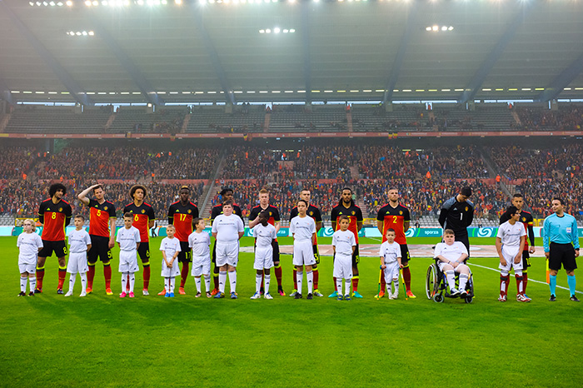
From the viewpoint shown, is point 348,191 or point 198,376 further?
point 348,191

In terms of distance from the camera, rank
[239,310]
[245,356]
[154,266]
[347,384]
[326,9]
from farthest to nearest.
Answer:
[326,9] > [154,266] > [239,310] > [245,356] > [347,384]

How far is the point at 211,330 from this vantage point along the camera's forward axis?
664 centimetres

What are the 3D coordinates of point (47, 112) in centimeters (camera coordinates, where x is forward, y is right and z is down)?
(4862, -2772, -921)

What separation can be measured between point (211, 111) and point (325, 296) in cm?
4244

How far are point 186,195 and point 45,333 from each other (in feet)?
13.6

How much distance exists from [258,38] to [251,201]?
1436 centimetres

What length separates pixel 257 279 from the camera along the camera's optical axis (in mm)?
9188

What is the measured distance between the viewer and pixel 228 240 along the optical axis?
29.8ft

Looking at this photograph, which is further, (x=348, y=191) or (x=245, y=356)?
(x=348, y=191)

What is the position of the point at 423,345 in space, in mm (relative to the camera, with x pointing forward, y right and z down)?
(5965, 1836, 2103)

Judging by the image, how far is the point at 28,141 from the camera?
46.9 metres

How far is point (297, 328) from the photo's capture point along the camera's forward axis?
6.78m

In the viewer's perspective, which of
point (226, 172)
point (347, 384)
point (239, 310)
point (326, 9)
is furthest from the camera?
point (226, 172)

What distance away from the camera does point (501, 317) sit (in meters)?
7.54

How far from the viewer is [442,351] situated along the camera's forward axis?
569 centimetres

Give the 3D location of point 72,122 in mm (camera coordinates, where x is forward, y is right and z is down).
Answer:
(47000, -23961, -7804)

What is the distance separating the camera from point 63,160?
146 ft

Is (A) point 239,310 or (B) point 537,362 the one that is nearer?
(B) point 537,362

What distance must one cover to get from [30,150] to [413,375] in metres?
51.4

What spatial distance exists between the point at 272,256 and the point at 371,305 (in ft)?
7.59

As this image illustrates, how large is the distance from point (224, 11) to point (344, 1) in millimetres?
9684

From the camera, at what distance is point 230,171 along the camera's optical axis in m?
42.5
